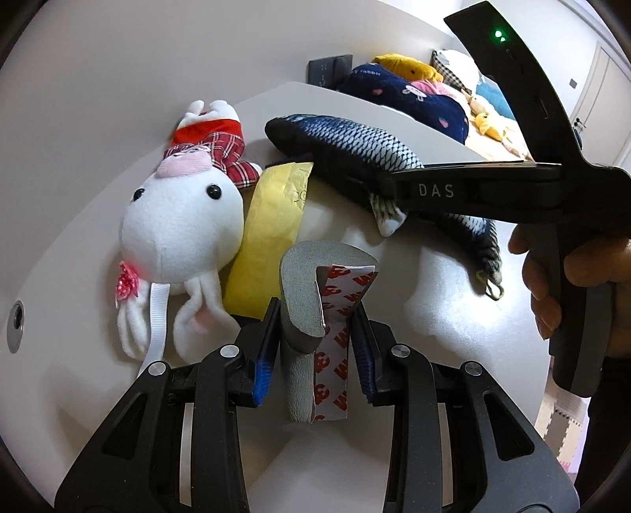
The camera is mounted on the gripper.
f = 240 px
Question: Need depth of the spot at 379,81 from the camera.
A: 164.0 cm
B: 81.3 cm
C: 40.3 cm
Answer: C

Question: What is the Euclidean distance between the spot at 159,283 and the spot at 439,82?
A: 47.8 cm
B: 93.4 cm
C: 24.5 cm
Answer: B

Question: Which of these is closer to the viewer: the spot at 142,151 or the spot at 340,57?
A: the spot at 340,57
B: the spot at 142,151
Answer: B

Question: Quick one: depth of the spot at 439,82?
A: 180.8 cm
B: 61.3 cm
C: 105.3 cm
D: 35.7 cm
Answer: B

